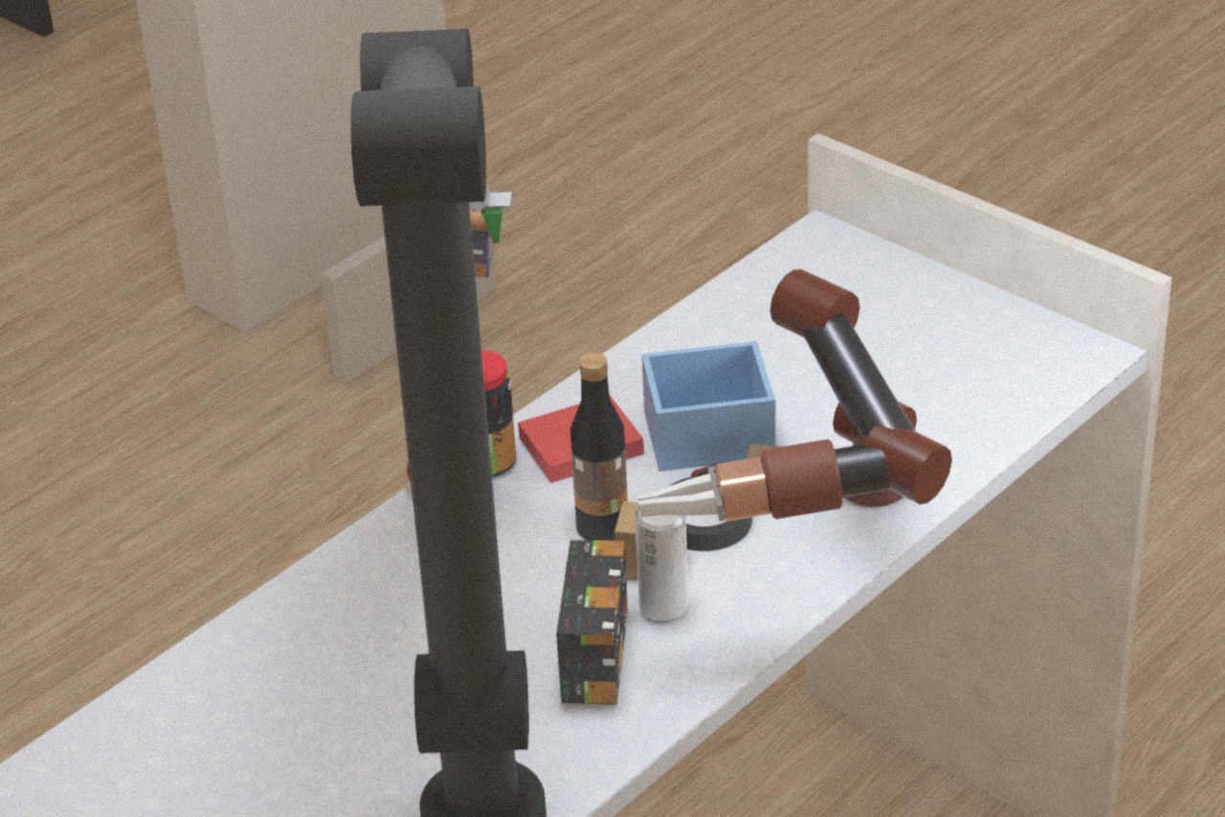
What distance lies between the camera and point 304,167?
475.0 centimetres

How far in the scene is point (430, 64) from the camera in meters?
2.378

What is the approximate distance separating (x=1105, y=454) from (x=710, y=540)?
0.664m

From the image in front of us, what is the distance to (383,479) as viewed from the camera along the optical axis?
14.556 feet

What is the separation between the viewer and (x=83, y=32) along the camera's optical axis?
575.6 cm

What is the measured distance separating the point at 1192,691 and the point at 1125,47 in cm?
198.4

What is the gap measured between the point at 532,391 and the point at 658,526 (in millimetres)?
1913

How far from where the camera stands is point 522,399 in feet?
15.104

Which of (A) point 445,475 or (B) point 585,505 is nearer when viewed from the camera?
(A) point 445,475

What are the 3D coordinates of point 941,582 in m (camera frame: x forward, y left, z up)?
(3.634, -0.459, -0.243)

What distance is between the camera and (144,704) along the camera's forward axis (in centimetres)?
273.3

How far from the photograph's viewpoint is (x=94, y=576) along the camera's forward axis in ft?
13.989

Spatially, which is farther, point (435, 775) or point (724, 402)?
point (724, 402)

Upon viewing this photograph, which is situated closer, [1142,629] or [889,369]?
[889,369]

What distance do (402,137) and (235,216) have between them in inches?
103.45

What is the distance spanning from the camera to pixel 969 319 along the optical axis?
322.9cm

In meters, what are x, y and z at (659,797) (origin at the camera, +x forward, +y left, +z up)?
(3.811, -0.069, -0.570)

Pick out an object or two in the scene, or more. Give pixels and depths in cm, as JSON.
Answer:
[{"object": "box", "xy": [592, 622], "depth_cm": 265.9}, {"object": "can", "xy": [661, 565], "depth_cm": 275.1}]
